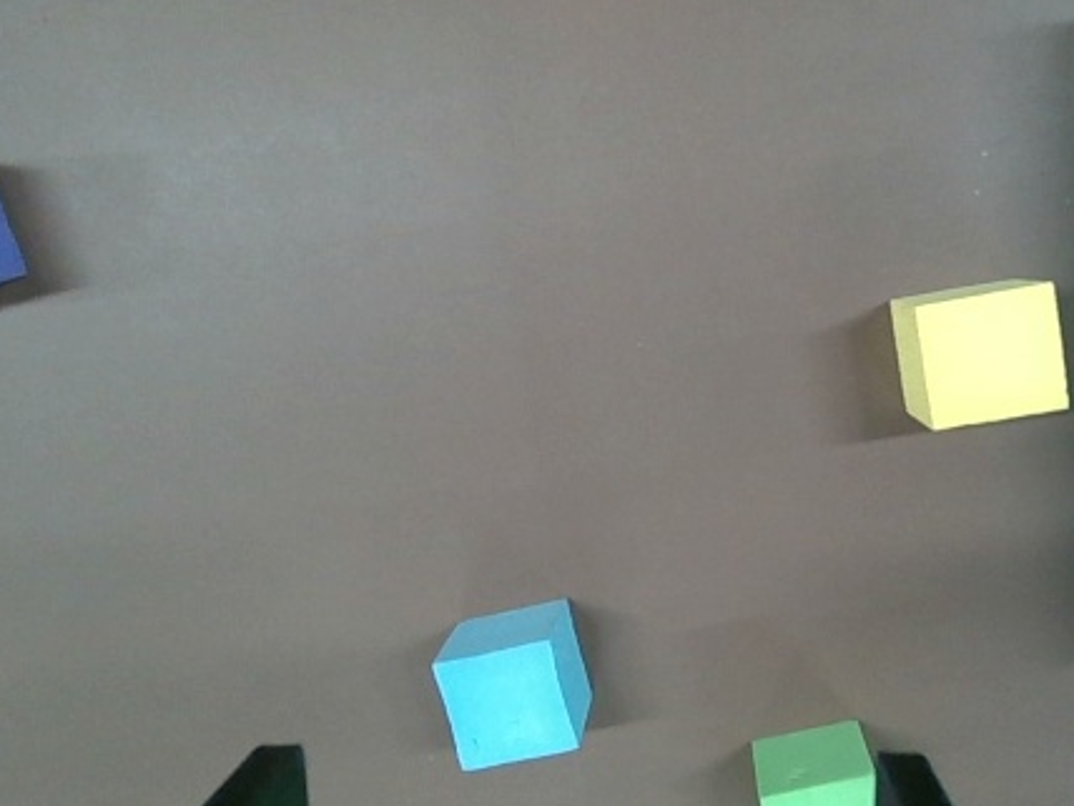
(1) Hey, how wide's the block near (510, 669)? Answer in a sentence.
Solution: The width of the block near (510, 669) is 2.9in.
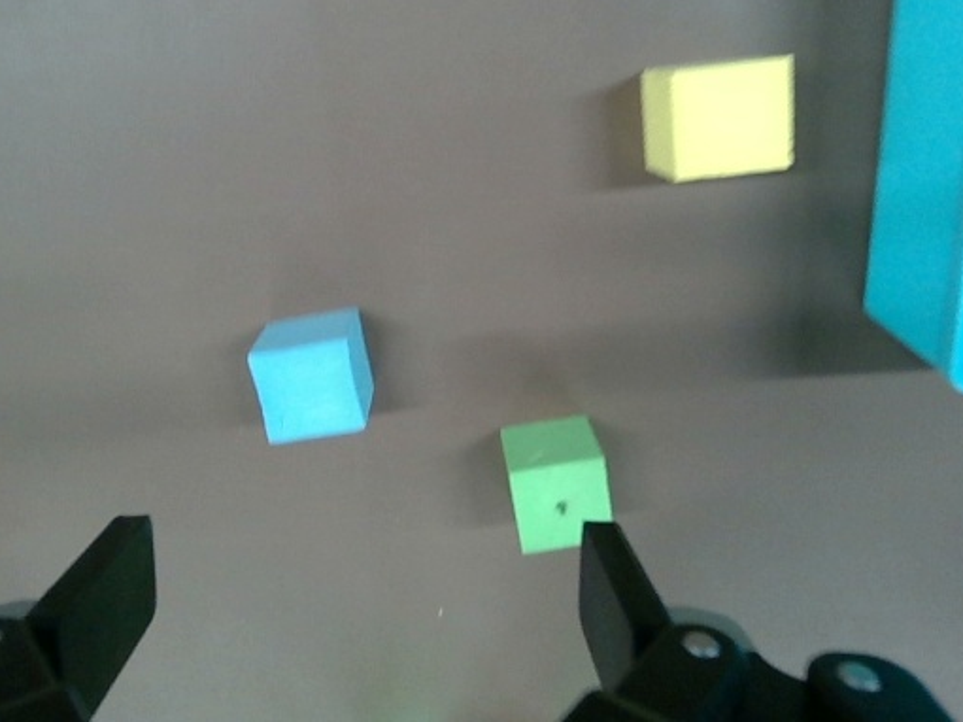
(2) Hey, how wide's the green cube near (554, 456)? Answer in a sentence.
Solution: The width of the green cube near (554, 456) is 2.4in.
